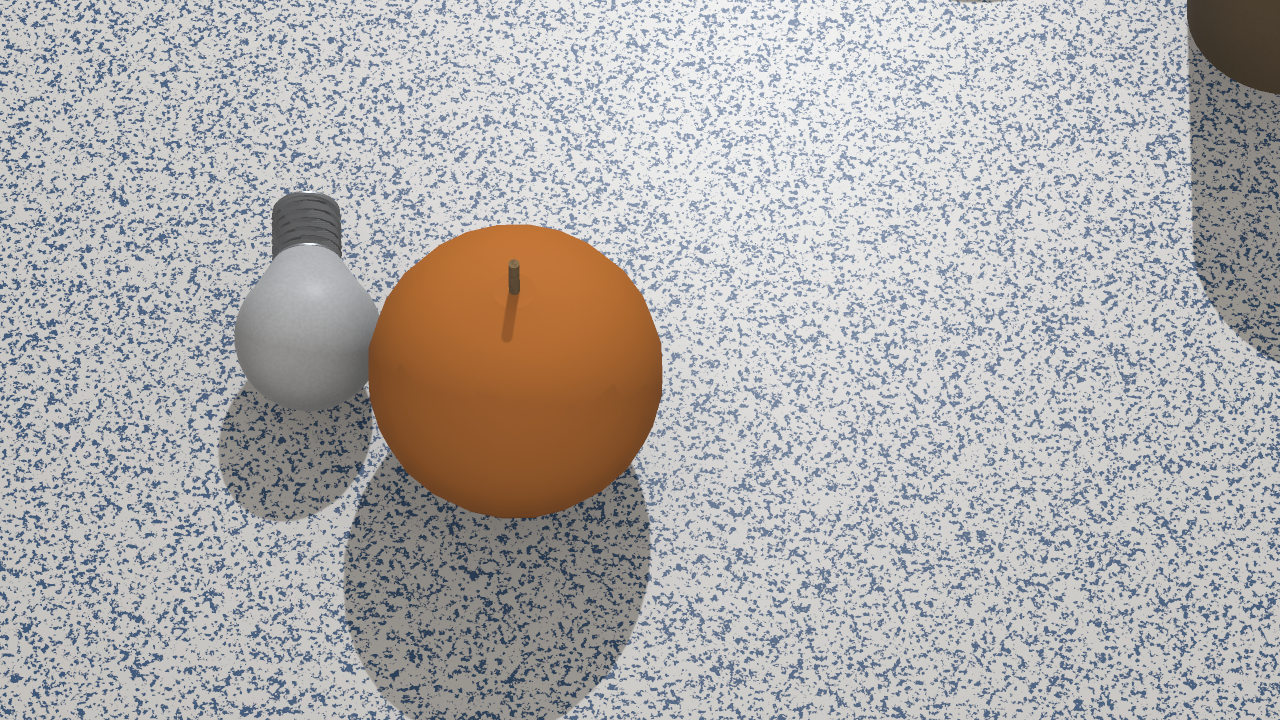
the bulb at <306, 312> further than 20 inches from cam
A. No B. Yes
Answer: B. Yes
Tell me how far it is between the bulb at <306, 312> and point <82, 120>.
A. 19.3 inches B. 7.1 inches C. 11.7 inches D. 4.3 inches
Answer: D. 4.3 inches
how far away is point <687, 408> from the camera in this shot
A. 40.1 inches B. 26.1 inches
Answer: A. 40.1 inches
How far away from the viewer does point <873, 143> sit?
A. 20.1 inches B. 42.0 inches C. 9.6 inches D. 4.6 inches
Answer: B. 42.0 inches
